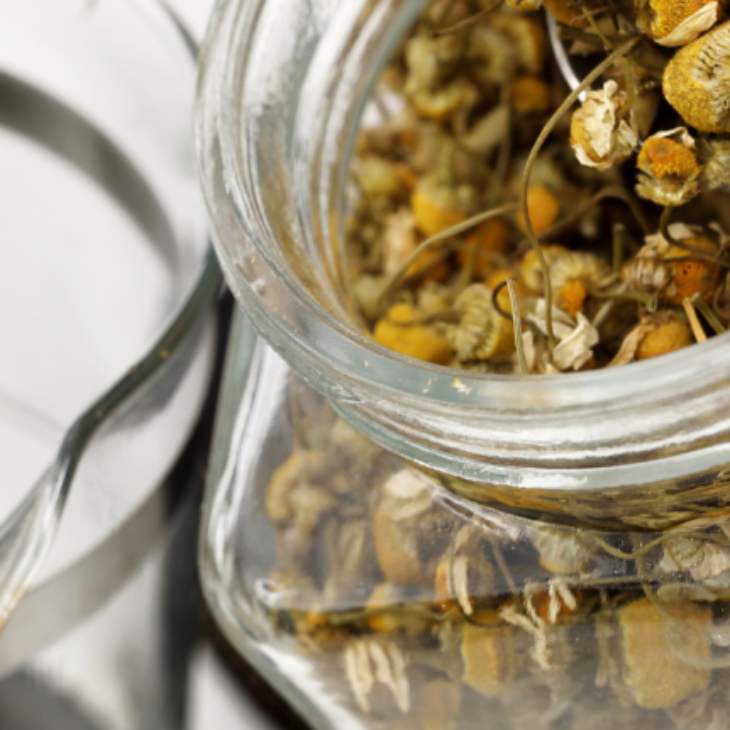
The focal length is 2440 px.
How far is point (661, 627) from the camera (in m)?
0.19
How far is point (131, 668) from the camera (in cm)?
25.1
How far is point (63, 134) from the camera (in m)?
0.28
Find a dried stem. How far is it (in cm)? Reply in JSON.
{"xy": [534, 156], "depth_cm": 19.1}
